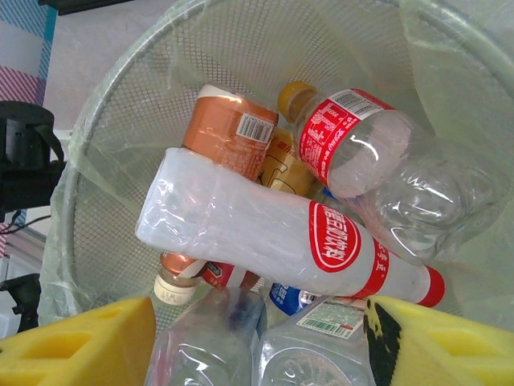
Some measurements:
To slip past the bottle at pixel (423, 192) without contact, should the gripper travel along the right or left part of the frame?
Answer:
left
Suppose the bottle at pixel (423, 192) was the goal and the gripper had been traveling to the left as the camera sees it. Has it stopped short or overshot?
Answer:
overshot
